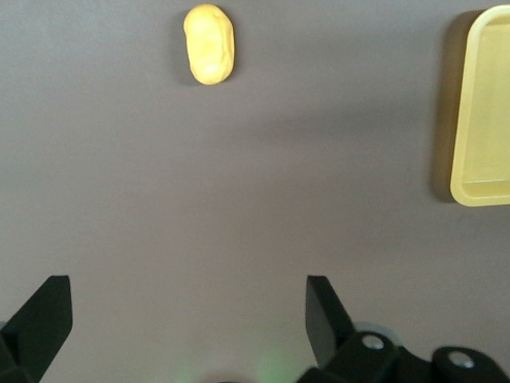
<question>Can you tell me whether the tray or the potato is closer to the camera?</question>
<answer>potato</answer>
<question>How about the potato, does it exceed 10 cm across? Reply YES or NO.</question>
<answer>NO.</answer>
<question>What's the biggest dimension of the potato? Use cm.</question>
<answer>8.9</answer>
